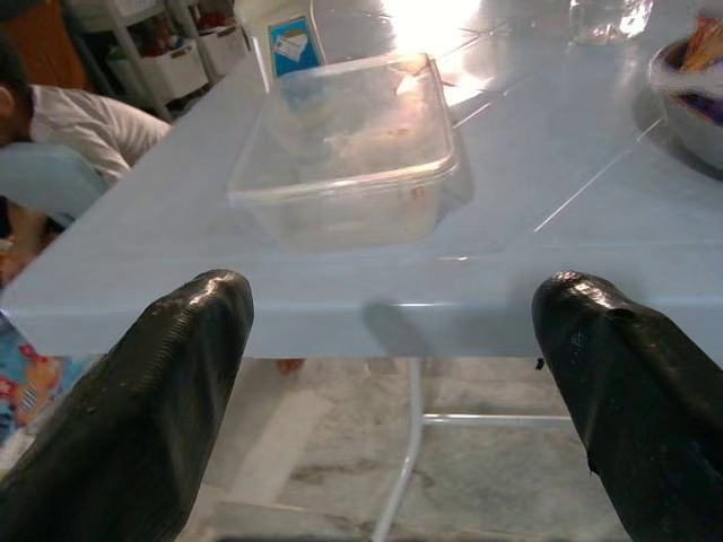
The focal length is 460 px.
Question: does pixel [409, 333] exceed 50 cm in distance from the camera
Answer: no

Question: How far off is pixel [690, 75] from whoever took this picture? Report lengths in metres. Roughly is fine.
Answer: Its depth is about 0.26 m.

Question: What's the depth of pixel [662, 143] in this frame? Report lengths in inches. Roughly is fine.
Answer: Roughly 11 in.

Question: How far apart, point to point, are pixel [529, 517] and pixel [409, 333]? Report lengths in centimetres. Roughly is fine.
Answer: Best guess: 75 cm.

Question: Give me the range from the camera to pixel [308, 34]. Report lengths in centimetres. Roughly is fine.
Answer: The camera is 36 cm from pixel [308, 34].

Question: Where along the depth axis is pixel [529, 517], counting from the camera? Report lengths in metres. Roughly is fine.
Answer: Roughly 0.81 m from the viewpoint.

